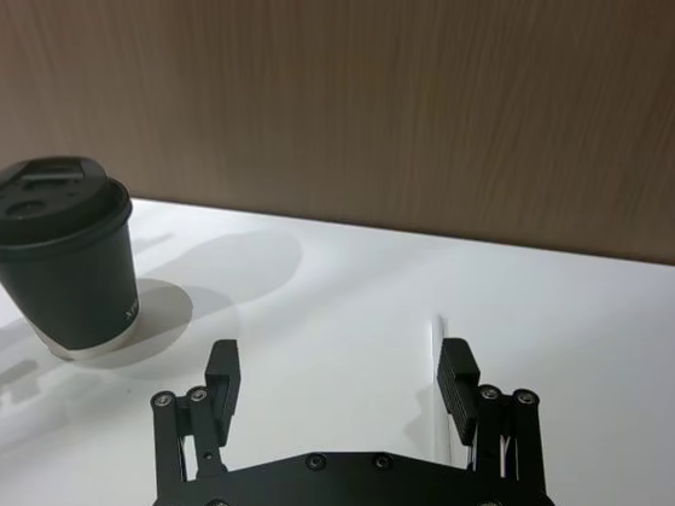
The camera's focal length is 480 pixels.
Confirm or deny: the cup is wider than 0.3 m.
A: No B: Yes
A

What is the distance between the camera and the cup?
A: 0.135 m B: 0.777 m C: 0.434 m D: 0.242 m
D

